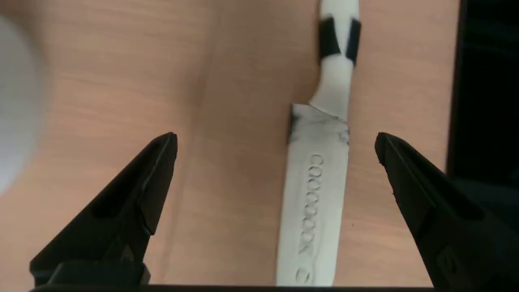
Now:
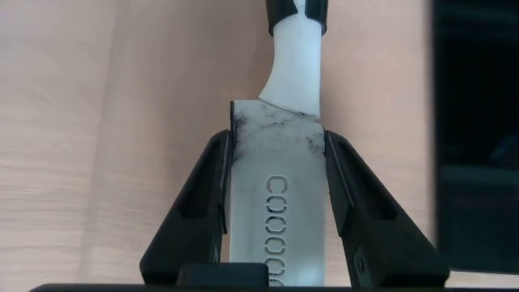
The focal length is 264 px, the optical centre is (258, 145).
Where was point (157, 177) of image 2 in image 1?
[221, 143]
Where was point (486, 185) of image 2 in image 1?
[487, 177]
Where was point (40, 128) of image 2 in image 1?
[134, 97]
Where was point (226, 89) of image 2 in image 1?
[279, 79]
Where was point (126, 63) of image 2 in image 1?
[201, 52]
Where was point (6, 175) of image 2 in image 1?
[109, 131]
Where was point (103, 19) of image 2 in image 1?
[185, 15]
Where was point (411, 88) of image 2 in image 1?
[431, 92]
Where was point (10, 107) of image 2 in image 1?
[113, 79]
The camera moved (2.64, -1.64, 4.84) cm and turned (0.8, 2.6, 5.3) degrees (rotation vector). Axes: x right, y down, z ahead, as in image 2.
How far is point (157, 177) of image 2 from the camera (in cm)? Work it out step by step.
Match in image 1: (221, 143)
Lens distortion: small
Without the rotation = (221, 143) rotated by (-0.8, -2.6, -5.3) degrees = (209, 151)
Shift in x = 209 - 157 = 52 px
Pixels from centre = 209 - 258 = -49 px
Depth = (focal length · move right - pixels from centre · move ahead) / shift = (264 · 2.64 - (-49) · 4.84) / 52 = (696.96 - (-237.16)) / 52 = 934.12 / 52 = 18.0 cm
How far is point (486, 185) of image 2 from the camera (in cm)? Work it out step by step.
Match in image 1: (487, 177)
Lens distortion: small
Without the rotation = (487, 177) rotated by (-0.8, -2.6, -5.3) degrees = (469, 159)
Shift in y = 159 - 185 = -26 px
Pixels from centre = 159 - 145 = 14 px
Depth = (focal length · move down - pixels from centre · move ahead) / shift = (264 · (-1.64) - 14 · 4.84) / (-26) = (-432.96 - 67.76) / (-26) = -500.72 / (-26) = 19.3 cm
